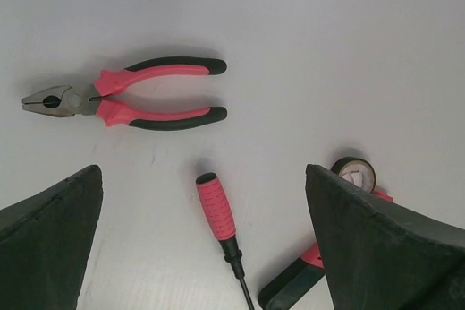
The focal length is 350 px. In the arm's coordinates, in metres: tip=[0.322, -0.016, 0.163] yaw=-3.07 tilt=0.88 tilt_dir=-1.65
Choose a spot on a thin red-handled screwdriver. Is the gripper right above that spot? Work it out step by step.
Thin red-handled screwdriver: pixel (210, 191)
Spot straight below the gripper: (174, 152)
Offset right in the picture: about 0.028 m
Offset up in the picture: about -0.031 m
Picture right, in the arm's axes = (cos(yaw), sin(yaw)) = (cos(-3.07), sin(-3.07)) = (-0.997, -0.072)
Picture up, in the arm's axes = (-sin(yaw), cos(yaw)) = (0.072, -0.997)
Move = offset right * picture right + offset up * picture up = 0.028 * (-0.997, -0.072) + (-0.031) * (0.072, -0.997) = (-0.030, 0.029) m
Target = tip + move = (0.322, -0.016) + (-0.030, 0.029) = (0.292, 0.013) m
Length of the move = sqrt((-0.030)^2 + 0.029^2) = 0.042 m
Lined up (within 0.02 m)? 0.042 >= 0.02, so no
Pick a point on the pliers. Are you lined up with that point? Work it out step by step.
Pliers: pixel (57, 101)
Spot straight below the gripper: (174, 152)
Offset right in the picture: about -0.092 m
Offset up in the picture: about 0.042 m
Picture right, in the arm's axes = (cos(yaw), sin(yaw)) = (cos(-3.07), sin(-3.07)) = (-0.997, -0.072)
Picture up, in the arm's axes = (-sin(yaw), cos(yaw)) = (0.072, -0.997)
Move = offset right * picture right + offset up * picture up = -0.092 * (-0.997, -0.072) + 0.042 * (0.072, -0.997) = (0.095, -0.035) m
Target = tip + move = (0.322, -0.016) + (0.095, -0.035) = (0.417, -0.051) m
Length of the move = sqrt(0.095^2 + (-0.035)^2) = 0.101 m
Lined up (within 0.02 m)? 0.101 >= 0.02, so no
